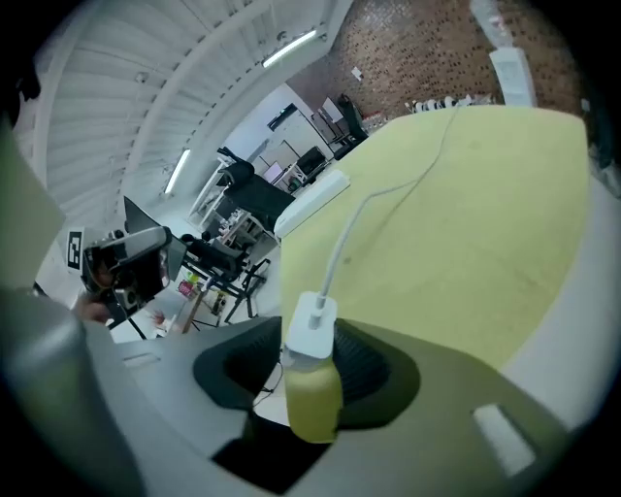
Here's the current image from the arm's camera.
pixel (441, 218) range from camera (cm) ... 11.6
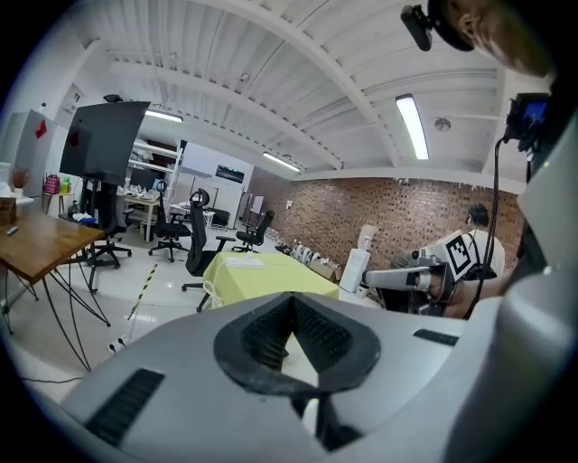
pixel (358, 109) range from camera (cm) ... 152.9
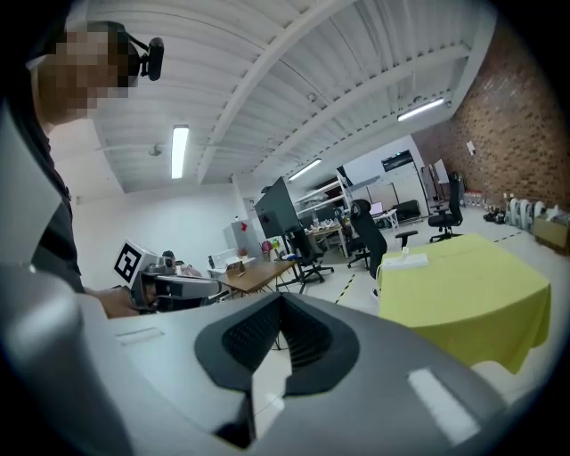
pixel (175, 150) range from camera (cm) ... 131.6
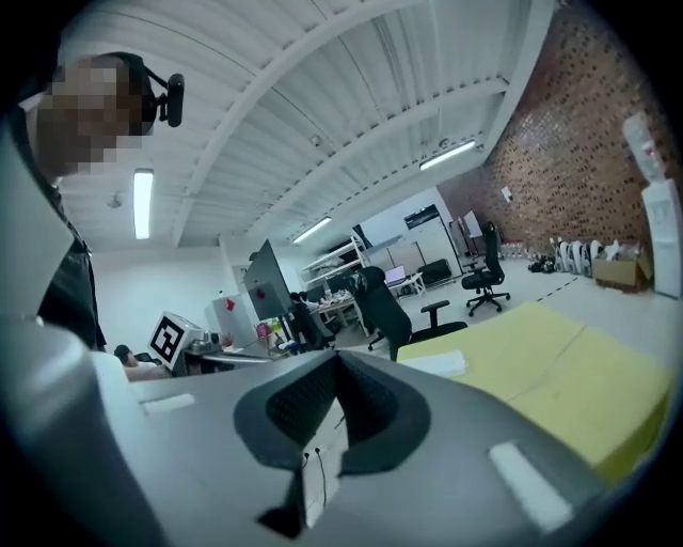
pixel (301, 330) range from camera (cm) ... 192.8
